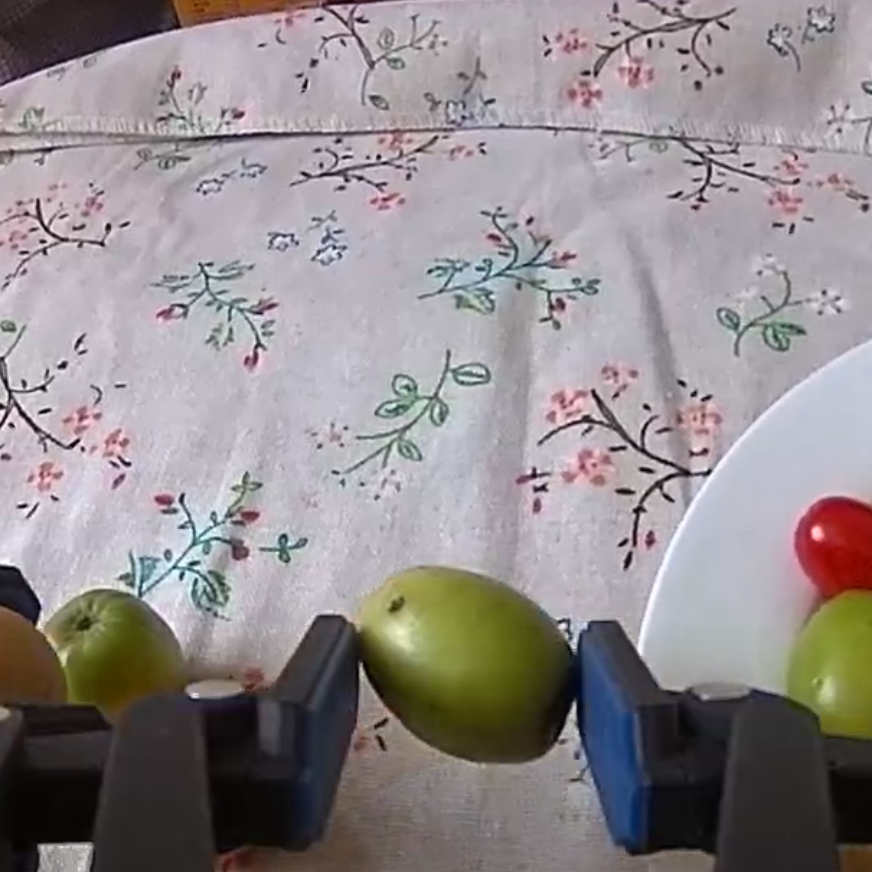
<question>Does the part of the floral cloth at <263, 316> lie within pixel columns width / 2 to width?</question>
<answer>no</answer>
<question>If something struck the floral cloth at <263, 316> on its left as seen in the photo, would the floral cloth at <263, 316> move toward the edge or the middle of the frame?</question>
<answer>the middle</answer>
